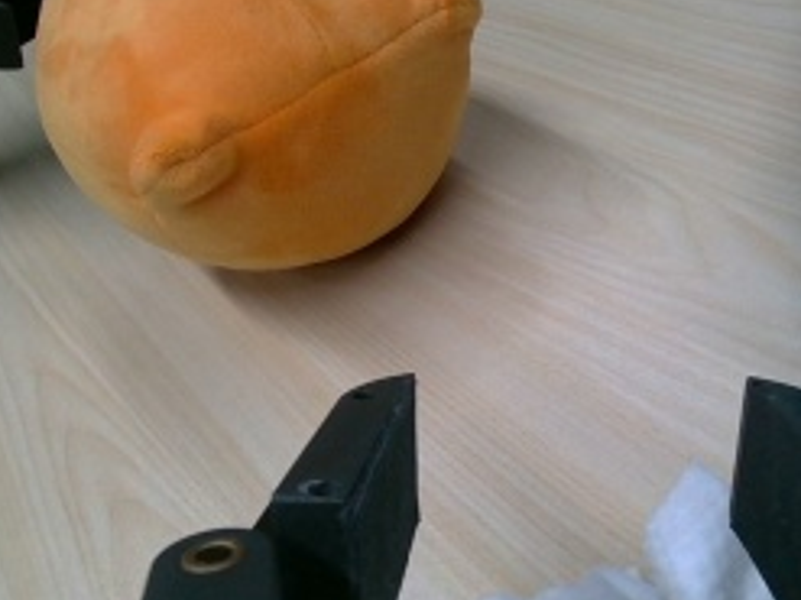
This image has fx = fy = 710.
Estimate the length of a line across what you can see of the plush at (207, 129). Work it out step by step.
True size ≈ 11.8 cm
Endpoints: (47, 129), (458, 129)
Size in pixels = 458 − 47 = 411 px
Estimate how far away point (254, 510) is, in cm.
19.2
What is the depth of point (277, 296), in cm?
24.7
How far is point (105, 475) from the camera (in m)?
0.21
